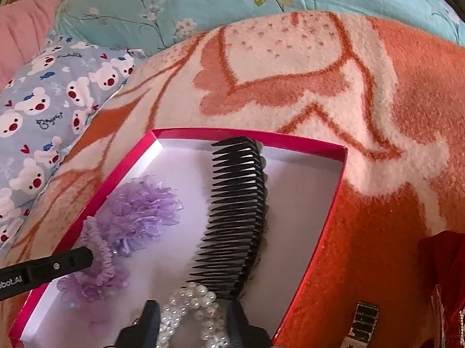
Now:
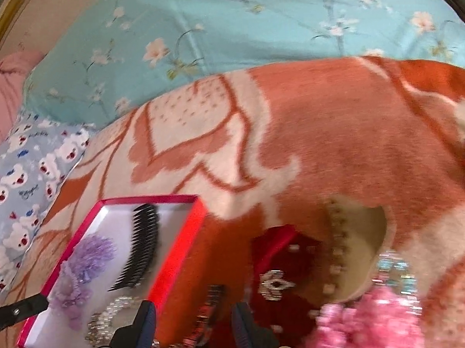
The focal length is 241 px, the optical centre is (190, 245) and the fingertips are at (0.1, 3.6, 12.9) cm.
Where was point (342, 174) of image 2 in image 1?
out of view
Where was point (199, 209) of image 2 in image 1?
[342, 169]
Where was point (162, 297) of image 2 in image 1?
[289, 311]
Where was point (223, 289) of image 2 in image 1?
[378, 312]
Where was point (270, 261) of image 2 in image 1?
out of view
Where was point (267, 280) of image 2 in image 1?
[463, 322]
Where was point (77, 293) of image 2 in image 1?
[108, 275]
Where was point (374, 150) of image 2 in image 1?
out of view
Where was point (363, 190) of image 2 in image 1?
out of view
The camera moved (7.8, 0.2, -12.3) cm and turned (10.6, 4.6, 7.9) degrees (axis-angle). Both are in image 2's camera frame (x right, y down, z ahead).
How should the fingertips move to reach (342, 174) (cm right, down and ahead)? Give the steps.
Match in image 1: out of view, so can't triangulate
Estimated depth ~ 21.5 cm
Right of the camera ~ 16.5 cm
Down from the camera ~ -7.7 cm
From the fingertips = (right, down, depth) - fingertips = (16.5, -7.7, 21.5) - (0.1, 3.6, 12.9) = (16.4, -11.3, 8.6) cm
Would the fingertips close on that exact spot? no
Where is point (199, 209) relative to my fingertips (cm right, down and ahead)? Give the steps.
Match in image 1: (342, 169)
Lens distortion: too large to triangulate
Estimated depth ~ 27.4 cm
Right of the camera = (x - centre x) * depth / focal length = (199 - 190) * 27.4 / 241 = 1.0 cm
Down from the camera = (y - centre y) * depth / focal length = (209 - 245) * 27.4 / 241 = -4.1 cm
From the fingertips = (right, down, depth) - fingertips = (1.0, -4.1, 27.4) - (0.1, 3.6, 12.9) = (0.9, -7.7, 14.5) cm
Would the fingertips close on that exact spot? no
